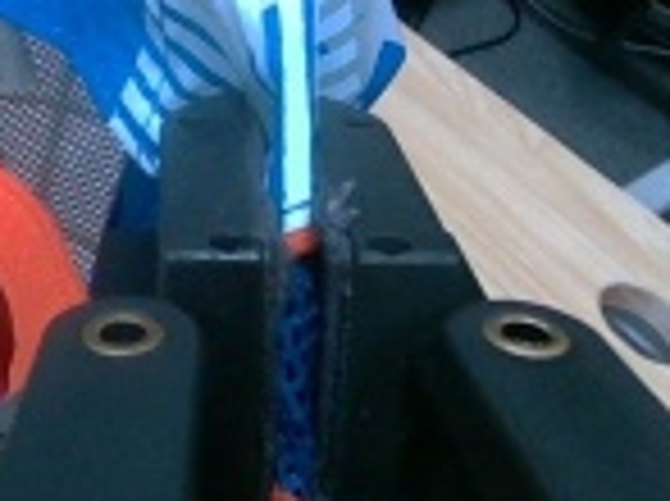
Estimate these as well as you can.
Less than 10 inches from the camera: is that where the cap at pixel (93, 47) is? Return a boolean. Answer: True
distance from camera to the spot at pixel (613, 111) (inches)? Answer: About 76 inches
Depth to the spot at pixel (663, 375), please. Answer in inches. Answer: About 20 inches
